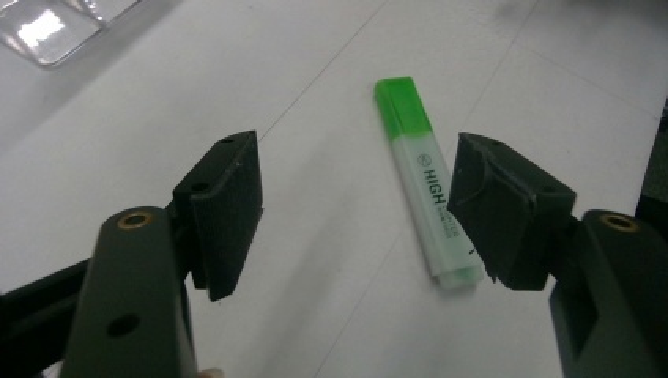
**Along the viewing direction, how far away is point (545, 331), in centimetres? Leave out the unit.**
17

**what depth is point (610, 145) at
(Unit: centimetres) Leave out the unit.**
21

**Looking at this photo, what's the depth of point (363, 318), in centimetres? Leave out the unit.**
16

**Now find how far point (610, 145) is from point (363, 318). (Unit: centimetres) Leave out the unit.**
19

**Length of the straight line joining point (635, 185) and point (344, 318), in centimetres? Leave out the unit.**
19

